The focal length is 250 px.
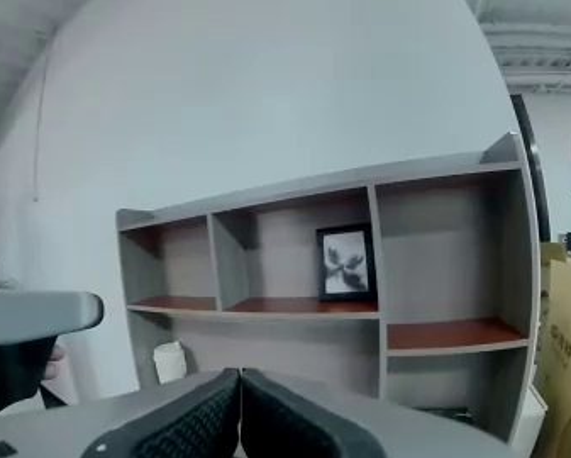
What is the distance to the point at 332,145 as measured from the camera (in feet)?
1.848

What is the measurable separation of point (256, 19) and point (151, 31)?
473 millimetres

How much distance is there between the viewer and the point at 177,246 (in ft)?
2.252

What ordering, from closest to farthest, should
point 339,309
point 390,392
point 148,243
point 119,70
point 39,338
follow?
point 39,338, point 339,309, point 390,392, point 148,243, point 119,70

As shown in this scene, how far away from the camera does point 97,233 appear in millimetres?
816

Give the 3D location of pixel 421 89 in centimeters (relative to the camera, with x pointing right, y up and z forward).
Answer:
(30.2, 30.2, 50.8)

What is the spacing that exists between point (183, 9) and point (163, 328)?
1.105 m

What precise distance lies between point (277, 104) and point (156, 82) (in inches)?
18.54

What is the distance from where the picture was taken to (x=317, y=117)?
0.574 metres

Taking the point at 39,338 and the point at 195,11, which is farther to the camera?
the point at 195,11

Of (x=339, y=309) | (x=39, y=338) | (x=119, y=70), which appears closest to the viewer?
(x=39, y=338)

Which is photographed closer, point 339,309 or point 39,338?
point 39,338

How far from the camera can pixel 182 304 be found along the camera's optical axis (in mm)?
576

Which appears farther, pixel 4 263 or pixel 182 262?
pixel 4 263

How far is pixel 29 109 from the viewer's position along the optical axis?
1.156 meters

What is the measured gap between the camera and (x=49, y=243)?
95.7 centimetres

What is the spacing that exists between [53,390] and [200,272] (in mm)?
1504

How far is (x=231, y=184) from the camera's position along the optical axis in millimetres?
638

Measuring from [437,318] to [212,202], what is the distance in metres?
0.584

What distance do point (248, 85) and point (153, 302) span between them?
24.95 inches

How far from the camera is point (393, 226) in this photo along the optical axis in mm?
520

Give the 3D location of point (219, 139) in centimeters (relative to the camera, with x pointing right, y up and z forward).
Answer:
(-17.1, 24.1, 65.1)

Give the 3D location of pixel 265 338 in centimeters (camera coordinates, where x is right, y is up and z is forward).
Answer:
(-4.5, -27.1, 60.1)
